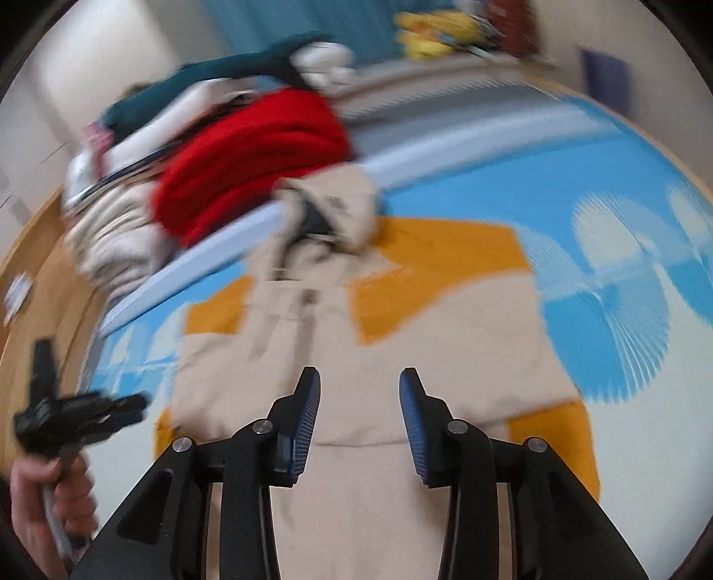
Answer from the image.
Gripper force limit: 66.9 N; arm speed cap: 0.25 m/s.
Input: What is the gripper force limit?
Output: 66.9 N
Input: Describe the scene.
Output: A beige and mustard garment is spread out on a bed with a blue and white patterned sheet. Folded blankets and fabrics are piled at the upper left, and a yellow item sits near a blue curtain at the back. Black gripper fingers reach in from the bottom, and a hand holds a black device at the left edge.
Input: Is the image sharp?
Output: No, the scene is noticeably blurred, while the gripper fingers in front look sharper.
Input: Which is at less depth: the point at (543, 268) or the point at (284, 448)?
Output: The point at (284, 448) is closer to the camera.
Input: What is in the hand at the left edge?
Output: A black device with a handle
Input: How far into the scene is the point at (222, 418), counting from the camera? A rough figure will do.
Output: Somewhere near 33 centimetres.
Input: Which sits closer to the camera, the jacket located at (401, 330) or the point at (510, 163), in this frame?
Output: the jacket located at (401, 330)
